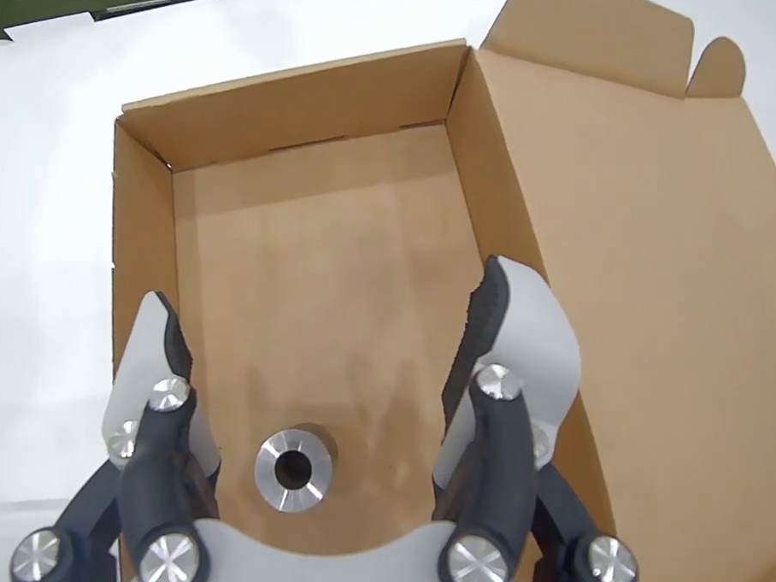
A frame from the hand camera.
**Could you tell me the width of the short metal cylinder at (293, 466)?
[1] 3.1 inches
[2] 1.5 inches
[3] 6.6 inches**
2

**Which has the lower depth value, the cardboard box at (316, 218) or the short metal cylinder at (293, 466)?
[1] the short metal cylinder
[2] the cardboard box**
1

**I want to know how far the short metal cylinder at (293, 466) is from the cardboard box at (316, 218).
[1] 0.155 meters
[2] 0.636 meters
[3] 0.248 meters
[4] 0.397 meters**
1

